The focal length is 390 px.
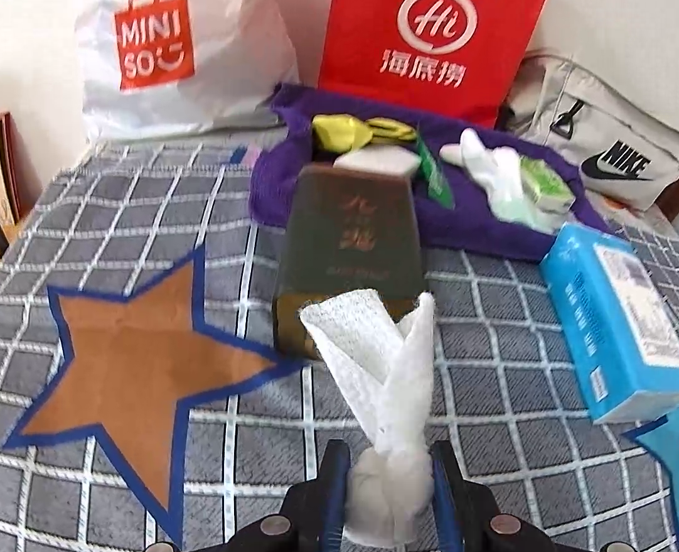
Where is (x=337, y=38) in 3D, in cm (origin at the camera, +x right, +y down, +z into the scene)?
(-1.1, -26.9, 37.5)

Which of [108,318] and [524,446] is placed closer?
[524,446]

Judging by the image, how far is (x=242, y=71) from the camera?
33.7 cm

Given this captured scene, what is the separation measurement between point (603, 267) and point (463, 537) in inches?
10.24

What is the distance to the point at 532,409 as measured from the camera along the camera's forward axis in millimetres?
219

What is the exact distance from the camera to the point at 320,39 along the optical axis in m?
0.41

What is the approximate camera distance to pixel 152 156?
35.0 cm

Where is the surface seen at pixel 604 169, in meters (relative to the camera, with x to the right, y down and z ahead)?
(0.359, -0.171, 0.437)

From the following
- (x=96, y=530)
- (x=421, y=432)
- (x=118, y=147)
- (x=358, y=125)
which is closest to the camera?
(x=421, y=432)

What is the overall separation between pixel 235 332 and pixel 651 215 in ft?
2.22

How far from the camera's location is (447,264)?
0.30 meters

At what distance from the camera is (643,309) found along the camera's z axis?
0.22 m

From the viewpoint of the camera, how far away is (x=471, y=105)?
1.393 ft

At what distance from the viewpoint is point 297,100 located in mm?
396

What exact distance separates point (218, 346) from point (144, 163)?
234 millimetres

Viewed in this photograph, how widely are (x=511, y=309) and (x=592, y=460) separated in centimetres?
13.0

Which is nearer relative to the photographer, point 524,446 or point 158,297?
point 524,446

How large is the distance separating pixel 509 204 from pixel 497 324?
5.42 inches

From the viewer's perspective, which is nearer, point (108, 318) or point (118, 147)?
point (108, 318)

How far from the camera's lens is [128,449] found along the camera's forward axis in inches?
6.72

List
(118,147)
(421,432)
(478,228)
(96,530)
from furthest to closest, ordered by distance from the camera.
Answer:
(118,147)
(478,228)
(96,530)
(421,432)

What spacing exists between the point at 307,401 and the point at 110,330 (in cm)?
13.8

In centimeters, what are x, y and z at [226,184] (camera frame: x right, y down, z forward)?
(-10.1, -8.4, 33.1)
